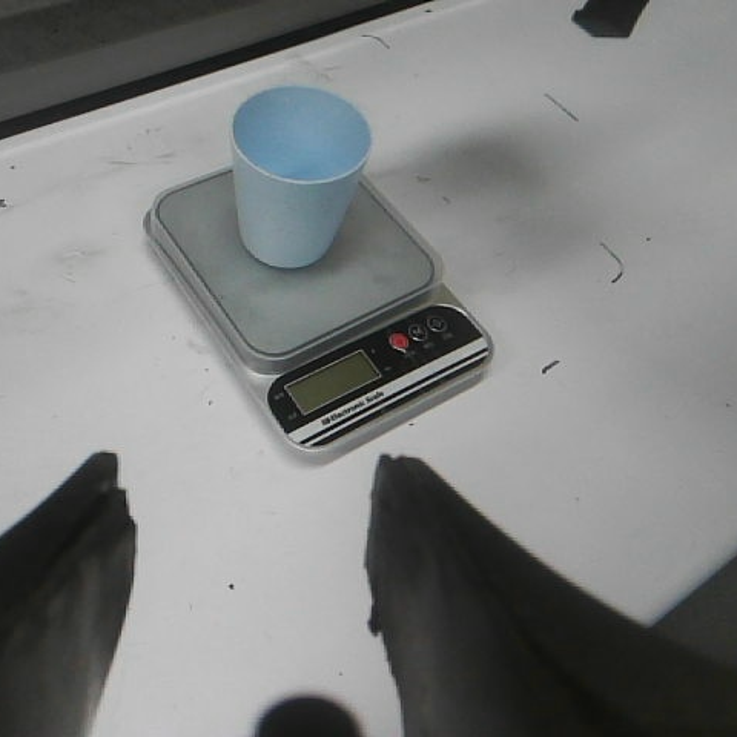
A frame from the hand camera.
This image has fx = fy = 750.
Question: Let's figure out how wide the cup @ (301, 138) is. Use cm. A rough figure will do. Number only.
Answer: 6

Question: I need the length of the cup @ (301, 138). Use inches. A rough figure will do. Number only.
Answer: 4

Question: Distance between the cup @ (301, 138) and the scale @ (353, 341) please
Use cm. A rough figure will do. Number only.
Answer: 12

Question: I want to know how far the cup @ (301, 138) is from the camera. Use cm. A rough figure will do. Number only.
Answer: 43

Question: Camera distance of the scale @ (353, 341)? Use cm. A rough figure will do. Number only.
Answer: 44

